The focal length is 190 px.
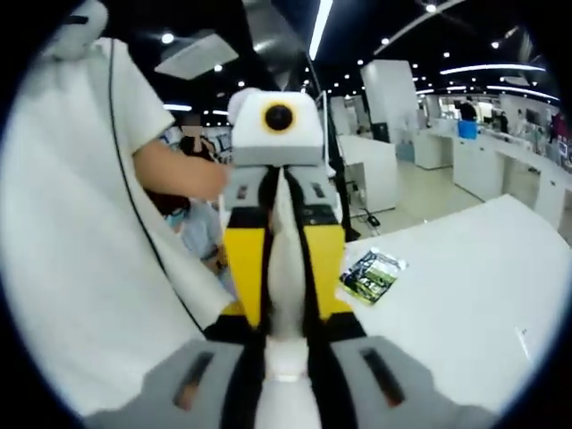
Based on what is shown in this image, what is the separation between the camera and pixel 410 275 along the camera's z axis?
0.34 meters

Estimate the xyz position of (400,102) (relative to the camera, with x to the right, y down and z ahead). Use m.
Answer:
(2.494, -2.422, 3.025)

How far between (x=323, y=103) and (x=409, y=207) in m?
1.91

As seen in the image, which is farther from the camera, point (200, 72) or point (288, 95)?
point (200, 72)

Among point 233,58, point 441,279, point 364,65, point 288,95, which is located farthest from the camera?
point 364,65

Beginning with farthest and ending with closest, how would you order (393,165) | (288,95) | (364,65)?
(364,65), (393,165), (288,95)

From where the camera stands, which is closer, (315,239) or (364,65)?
(315,239)

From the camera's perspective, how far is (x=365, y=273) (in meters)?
0.40

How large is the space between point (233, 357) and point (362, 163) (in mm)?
1954

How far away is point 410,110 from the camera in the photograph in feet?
9.54

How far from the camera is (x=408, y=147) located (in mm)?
3136

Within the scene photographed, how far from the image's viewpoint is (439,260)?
1.122ft

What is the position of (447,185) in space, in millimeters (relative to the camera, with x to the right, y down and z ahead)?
(2384, -402, 2009)

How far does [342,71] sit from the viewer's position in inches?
148.91

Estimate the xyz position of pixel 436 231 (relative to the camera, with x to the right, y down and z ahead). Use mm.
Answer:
(450, 59, 430)

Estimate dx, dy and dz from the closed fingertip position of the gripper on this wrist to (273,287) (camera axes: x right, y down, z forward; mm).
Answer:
(-17, -23, -51)

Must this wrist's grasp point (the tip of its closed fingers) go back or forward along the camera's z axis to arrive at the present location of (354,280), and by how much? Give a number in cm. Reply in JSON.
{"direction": "forward", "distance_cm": 26.4}

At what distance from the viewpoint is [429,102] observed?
3.10 m

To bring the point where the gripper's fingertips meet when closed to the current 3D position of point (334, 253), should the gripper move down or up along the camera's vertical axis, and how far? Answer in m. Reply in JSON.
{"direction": "up", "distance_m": 0.037}

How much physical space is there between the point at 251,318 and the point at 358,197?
2180 millimetres

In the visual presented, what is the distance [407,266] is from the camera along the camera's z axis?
370mm

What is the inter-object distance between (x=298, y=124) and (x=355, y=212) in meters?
2.08

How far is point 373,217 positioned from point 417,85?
15.023 feet

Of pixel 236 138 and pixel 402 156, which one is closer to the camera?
pixel 236 138

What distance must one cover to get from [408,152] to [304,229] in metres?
4.18

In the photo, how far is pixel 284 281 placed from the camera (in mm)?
77

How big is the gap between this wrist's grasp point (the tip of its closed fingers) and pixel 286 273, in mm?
60
